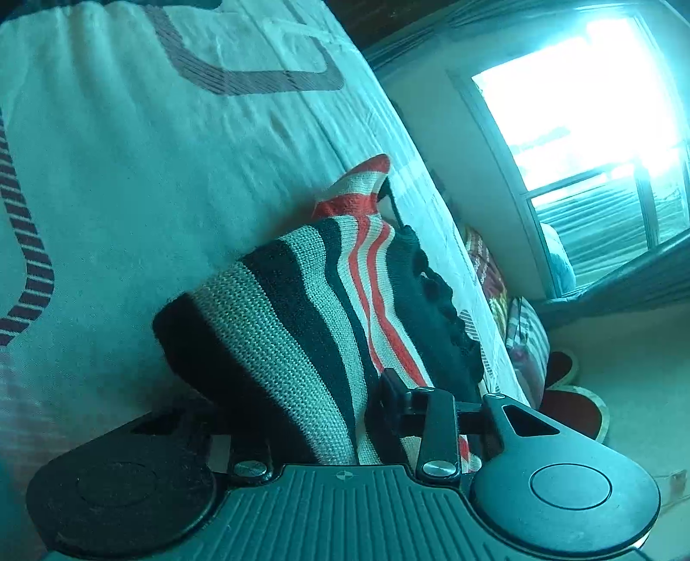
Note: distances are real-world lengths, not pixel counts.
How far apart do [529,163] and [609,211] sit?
820mm

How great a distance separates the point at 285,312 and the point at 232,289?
0.018 m

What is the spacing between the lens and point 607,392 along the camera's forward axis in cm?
151.3

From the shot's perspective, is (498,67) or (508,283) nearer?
(498,67)

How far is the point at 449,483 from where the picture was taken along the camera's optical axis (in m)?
0.060

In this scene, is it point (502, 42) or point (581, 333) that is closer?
point (502, 42)

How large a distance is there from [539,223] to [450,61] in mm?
1110

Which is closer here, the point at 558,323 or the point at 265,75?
the point at 265,75

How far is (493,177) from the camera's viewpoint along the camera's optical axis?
1642 mm

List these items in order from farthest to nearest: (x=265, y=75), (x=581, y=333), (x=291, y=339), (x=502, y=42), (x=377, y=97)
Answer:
(x=581, y=333) → (x=502, y=42) → (x=377, y=97) → (x=265, y=75) → (x=291, y=339)

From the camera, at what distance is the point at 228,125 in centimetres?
14.2

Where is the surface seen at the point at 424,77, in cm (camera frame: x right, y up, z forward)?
(43.4, 123.5, 144.8)

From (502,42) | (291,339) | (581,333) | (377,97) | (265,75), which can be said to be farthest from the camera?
(581,333)

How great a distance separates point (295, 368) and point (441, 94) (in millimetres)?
1889

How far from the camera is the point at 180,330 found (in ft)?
0.244

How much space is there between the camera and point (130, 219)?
0.326ft

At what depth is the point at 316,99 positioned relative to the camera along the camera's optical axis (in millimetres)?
222

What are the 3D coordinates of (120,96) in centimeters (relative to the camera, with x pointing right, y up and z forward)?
(-9.4, 8.5, 8.9)

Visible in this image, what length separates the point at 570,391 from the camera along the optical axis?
64.76 inches

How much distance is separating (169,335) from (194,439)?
0.090ft

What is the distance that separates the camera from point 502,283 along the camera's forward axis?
5.385 feet

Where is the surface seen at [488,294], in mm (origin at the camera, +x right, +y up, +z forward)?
(641, 24, 1364)

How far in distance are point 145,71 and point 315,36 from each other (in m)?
0.252
